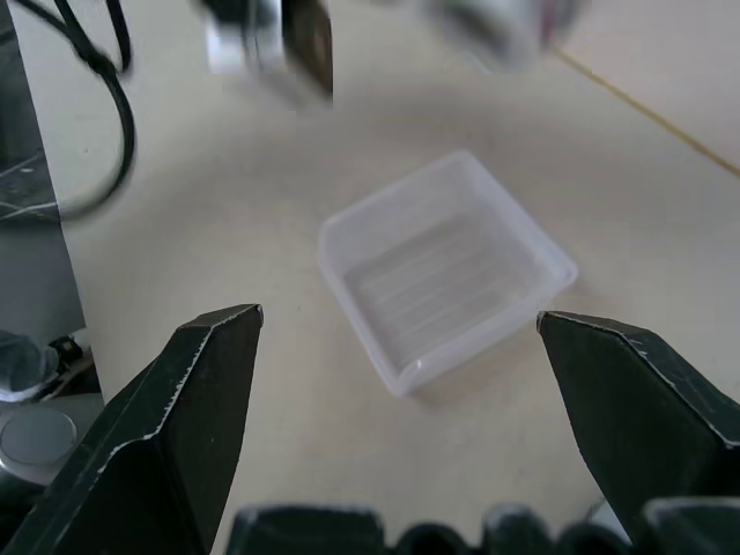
The real-world distance between pixel <362, 165> and pixel <228, 333> is approximately 253 mm.
The actual distance between pixel <138, 380> and pixel <495, 220> is close to 245 mm.
Measured point to point, pixel <306, 280> and pixel <315, 282> are 6 mm apart.
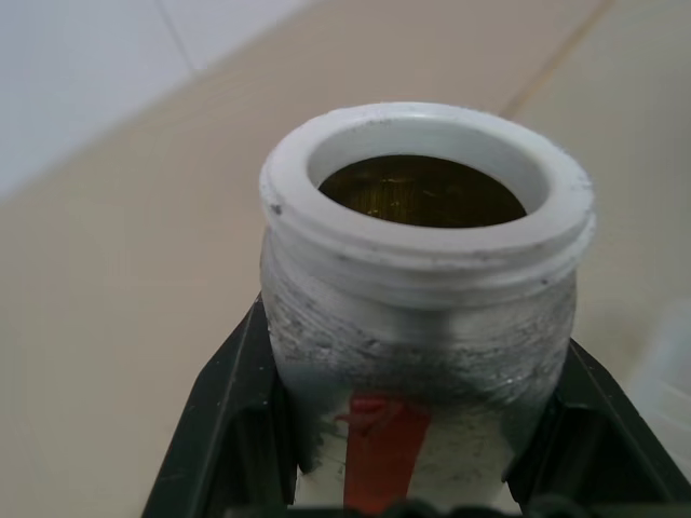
The real-world distance between pixel <588, 416> and pixel <530, 407> is approximately 9 mm.
The actual distance between pixel <525, 462> and pixel <377, 145> is close to 56 mm.
Measured point to point, pixel <328, 128> and pixel <529, 80> are 350 mm apart.
